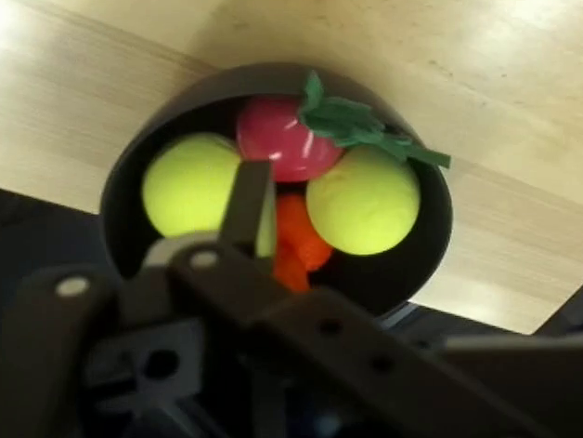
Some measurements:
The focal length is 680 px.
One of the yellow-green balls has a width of 6.3 centimetres.
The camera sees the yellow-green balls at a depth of 36.3 centimetres.
